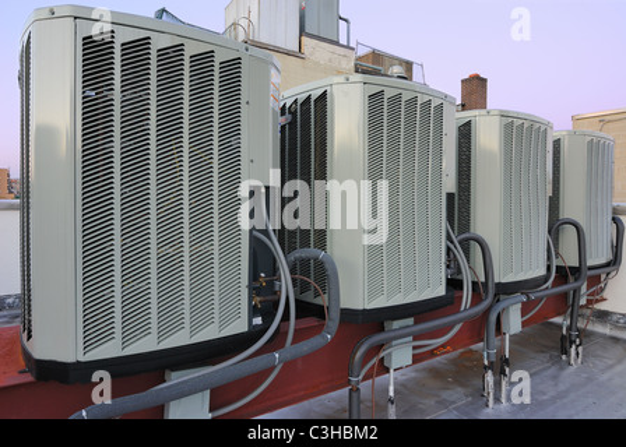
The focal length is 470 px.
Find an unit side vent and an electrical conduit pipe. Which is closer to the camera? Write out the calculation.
Unit side vent: at (25, 185), depth ≈ 134.5 cm
Electrical conduit pipe: at (419, 327), depth ≈ 197.9 cm
Compare the depths: 134.5 < 197.9
Closer to the camera: unit side vent
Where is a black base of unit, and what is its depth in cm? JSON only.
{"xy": [141, 361], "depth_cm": 129.3}
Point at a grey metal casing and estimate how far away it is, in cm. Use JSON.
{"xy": [136, 183], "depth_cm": 128.0}
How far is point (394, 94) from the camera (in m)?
1.852
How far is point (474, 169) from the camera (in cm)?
253.6
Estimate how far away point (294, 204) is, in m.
2.007
